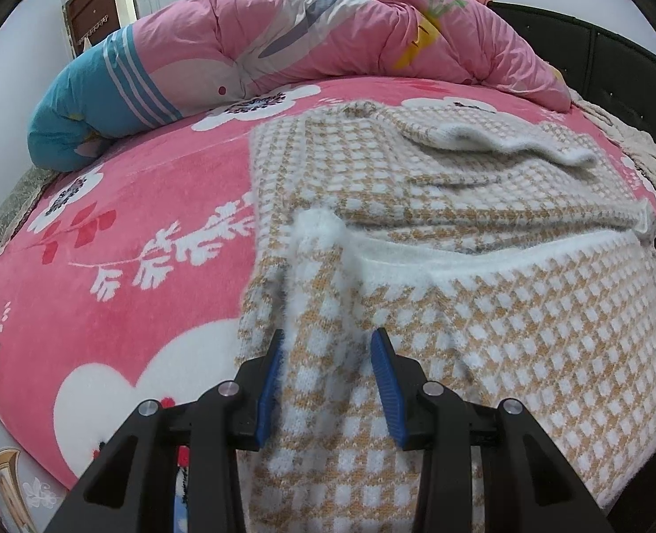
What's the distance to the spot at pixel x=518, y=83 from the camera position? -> approximately 44.8 cm
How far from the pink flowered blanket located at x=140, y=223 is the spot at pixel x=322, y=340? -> approximately 22.6 cm
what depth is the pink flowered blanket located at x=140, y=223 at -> approximately 22.0 cm
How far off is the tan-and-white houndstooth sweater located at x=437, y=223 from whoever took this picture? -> approximately 15.1 cm
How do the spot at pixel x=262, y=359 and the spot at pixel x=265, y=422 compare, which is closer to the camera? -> the spot at pixel x=265, y=422
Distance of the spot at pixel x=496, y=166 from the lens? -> approximately 18.4 cm
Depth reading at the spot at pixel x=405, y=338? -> approximately 11.9 cm
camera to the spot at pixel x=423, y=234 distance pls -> approximately 14.9 cm
